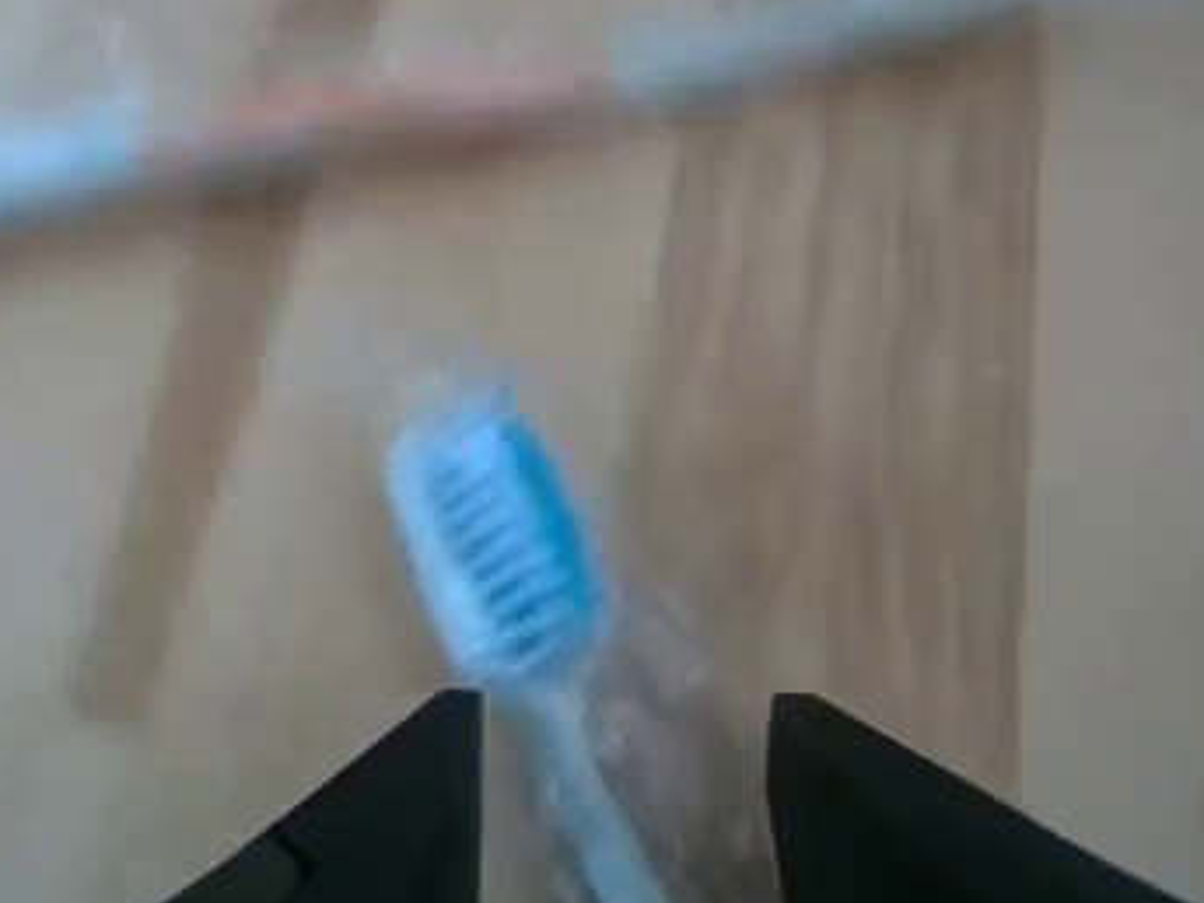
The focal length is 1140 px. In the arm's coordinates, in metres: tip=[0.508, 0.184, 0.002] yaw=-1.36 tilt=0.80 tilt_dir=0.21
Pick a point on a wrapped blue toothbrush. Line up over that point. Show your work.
Wrapped blue toothbrush: pixel (516, 575)
Going straight down, the gripper lands at: (618, 757)
Error right in the picture ≈ -0.010 m
Error up in the picture ≈ 0.016 m
Picture right, in the arm's axes = (cos(yaw), sin(yaw)) = (cos(-1.36), sin(-1.36)) = (0.209, -0.978)
Picture up, in the arm's axes = (-sin(yaw), cos(yaw)) = (0.978, 0.209)
Move = error right × picture right + error up × picture up = -0.010 × (0.209, -0.978) + 0.016 × (0.978, 0.209) = (0.014, 0.013) m
New position = tip + move = (0.508, 0.184) + (0.014, 0.013) = (0.522, 0.197) m
Length of the move = √(0.014² + 0.013²) = 0.019 m
Lined up before the move (within 0.02 m)? 0.019 < 0.02, so yes
